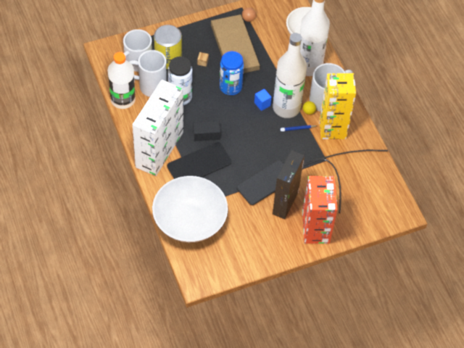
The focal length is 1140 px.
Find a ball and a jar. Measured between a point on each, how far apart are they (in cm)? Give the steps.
Ball: pixel (309, 107), depth ≈ 307.9 cm
Jar: pixel (231, 72), depth ≈ 303.7 cm
Gap across the image ≈ 22.7 cm
Depth gap = 307.9 − 303.7 = 4.2 cm
Total distance = √(gap across the image² + depth gap²) = √(22.7² + 4.2²) = 23.1 cm
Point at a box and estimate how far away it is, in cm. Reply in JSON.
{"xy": [158, 127], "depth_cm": 282.6}
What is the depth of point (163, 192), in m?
2.910
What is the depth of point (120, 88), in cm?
301.6
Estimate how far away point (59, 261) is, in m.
3.669
